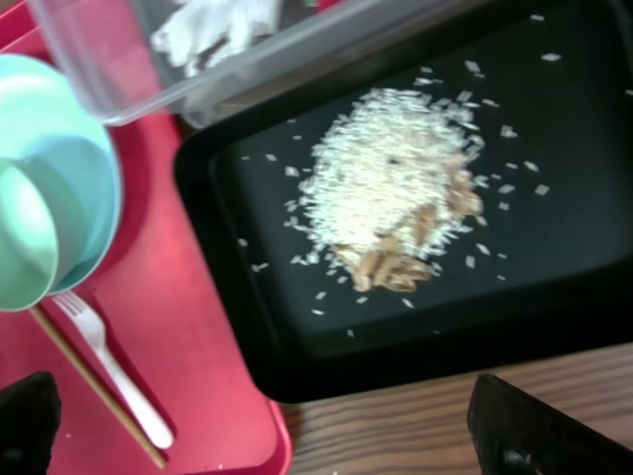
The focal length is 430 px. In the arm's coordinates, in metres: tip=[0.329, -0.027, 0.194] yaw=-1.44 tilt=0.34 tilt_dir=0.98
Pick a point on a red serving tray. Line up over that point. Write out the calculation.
Red serving tray: pixel (152, 294)
Where the gripper would land: (342, 231)
Gap right in the picture: about -0.148 m
Gap up in the picture: about -0.062 m
Picture right, in the arm's axes = (cos(yaw), sin(yaw)) = (cos(-1.44), sin(-1.44)) = (0.130, -0.991)
Picture up, in the arm's axes = (-sin(yaw), cos(yaw)) = (0.991, 0.130)
Move = gap right * picture right + gap up * picture up = -0.148 * (0.130, -0.991) + (-0.062) * (0.991, 0.130) = (-0.081, 0.139) m
Target = tip + move = (0.329, -0.027) + (-0.081, 0.139) = (0.248, 0.112) m
Distance to move = sqrt((-0.081)^2 + 0.139^2) = 0.161 m
Already lined up (within 0.02 m)? 0.161 >= 0.02, so no
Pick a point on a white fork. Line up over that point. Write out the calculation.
White fork: pixel (85, 317)
Where the gripper would land: (342, 231)
Gap right in the picture: about -0.209 m
Gap up in the picture: about -0.085 m
Picture right, in the arm's axes = (cos(yaw), sin(yaw)) = (cos(-1.44), sin(-1.44)) = (0.130, -0.991)
Picture up, in the arm's axes = (-sin(yaw), cos(yaw)) = (0.991, 0.130)
Move = gap right * picture right + gap up * picture up = -0.209 * (0.130, -0.991) + (-0.085) * (0.991, 0.130) = (-0.111, 0.196) m
Target = tip + move = (0.329, -0.027) + (-0.111, 0.196) = (0.218, 0.169) m
Distance to move = sqrt((-0.111)^2 + 0.196^2) = 0.225 m
Already lined up (within 0.02 m)? 0.225 >= 0.02, so no
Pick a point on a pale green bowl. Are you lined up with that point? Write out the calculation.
Pale green bowl: pixel (5, 215)
Where the gripper would land: (342, 231)
Gap right in the picture: about -0.282 m
Gap up in the picture: about -0.004 m
Picture right, in the arm's axes = (cos(yaw), sin(yaw)) = (cos(-1.44), sin(-1.44)) = (0.130, -0.991)
Picture up, in the arm's axes = (-sin(yaw), cos(yaw)) = (0.991, 0.130)
Move = gap right * picture right + gap up * picture up = -0.282 * (0.130, -0.991) + (-0.004) * (0.991, 0.130) = (-0.041, 0.279) m
Target = tip + move = (0.329, -0.027) + (-0.041, 0.279) = (0.288, 0.252) m
Distance to move = sqrt((-0.041)^2 + 0.279^2) = 0.282 m
Lined up (within 0.02 m)? 0.282 >= 0.02, so no
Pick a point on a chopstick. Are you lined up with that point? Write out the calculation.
Chopstick: pixel (54, 335)
Where the gripper would land: (342, 231)
Gap right in the picture: about -0.242 m
Gap up in the picture: about -0.106 m
Picture right, in the arm's axes = (cos(yaw), sin(yaw)) = (cos(-1.44), sin(-1.44)) = (0.130, -0.991)
Picture up, in the arm's axes = (-sin(yaw), cos(yaw)) = (0.991, 0.130)
Move = gap right * picture right + gap up * picture up = -0.242 * (0.130, -0.991) + (-0.106) * (0.991, 0.130) = (-0.137, 0.226) m
Target = tip + move = (0.329, -0.027) + (-0.137, 0.226) = (0.192, 0.199) m
Distance to move = sqrt((-0.137)^2 + 0.226^2) = 0.264 m
Lined up (within 0.02 m)? 0.264 >= 0.02, so no
